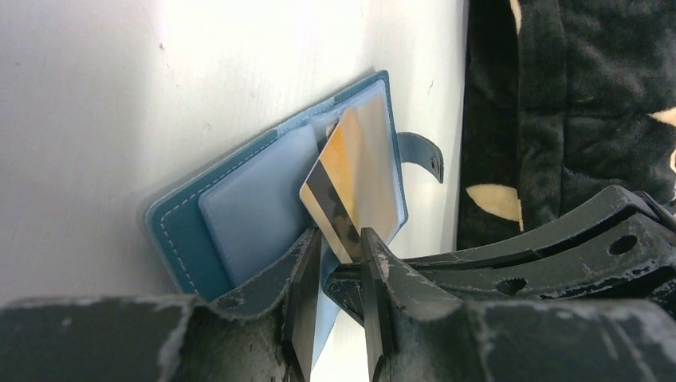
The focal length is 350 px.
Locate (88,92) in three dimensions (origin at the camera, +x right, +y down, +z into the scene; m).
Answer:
(-0.059, -0.023, 0.079)

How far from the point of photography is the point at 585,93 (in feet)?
1.065

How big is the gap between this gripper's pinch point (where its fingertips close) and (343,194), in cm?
2.3

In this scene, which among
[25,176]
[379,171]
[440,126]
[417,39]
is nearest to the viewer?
[25,176]

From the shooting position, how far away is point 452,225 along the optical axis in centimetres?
39.1

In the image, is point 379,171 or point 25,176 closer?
point 25,176

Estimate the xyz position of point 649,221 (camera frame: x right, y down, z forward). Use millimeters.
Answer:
(93, 9, 103)

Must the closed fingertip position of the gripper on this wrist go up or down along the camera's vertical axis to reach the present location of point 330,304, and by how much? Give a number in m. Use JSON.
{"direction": "down", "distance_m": 0.037}

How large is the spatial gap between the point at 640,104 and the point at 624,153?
0.046 metres

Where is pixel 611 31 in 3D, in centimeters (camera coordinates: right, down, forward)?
(24.5, -14.7, 31.1)

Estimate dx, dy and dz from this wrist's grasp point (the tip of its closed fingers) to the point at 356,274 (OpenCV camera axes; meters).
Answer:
(0.008, 0.018, 0.003)

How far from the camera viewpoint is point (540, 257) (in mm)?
125

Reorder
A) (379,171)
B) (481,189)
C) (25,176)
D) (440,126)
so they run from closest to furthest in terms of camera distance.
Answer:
(25,176), (379,171), (440,126), (481,189)

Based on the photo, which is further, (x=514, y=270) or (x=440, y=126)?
(x=440, y=126)

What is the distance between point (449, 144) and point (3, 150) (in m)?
0.340

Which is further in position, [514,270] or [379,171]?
[379,171]

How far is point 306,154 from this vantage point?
0.143m

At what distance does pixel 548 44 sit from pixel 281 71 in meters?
0.301

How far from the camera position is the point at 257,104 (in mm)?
124

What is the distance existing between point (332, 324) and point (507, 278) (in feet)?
0.299

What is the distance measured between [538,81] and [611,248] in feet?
0.934

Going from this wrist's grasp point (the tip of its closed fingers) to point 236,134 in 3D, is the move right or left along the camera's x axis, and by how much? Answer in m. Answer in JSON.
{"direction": "left", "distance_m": 0.034}

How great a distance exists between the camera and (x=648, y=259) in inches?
3.54

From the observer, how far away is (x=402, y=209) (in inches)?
9.15

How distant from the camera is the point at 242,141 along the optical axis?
0.119 m

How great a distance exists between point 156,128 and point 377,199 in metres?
0.125

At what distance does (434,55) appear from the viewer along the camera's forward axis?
0.294 metres
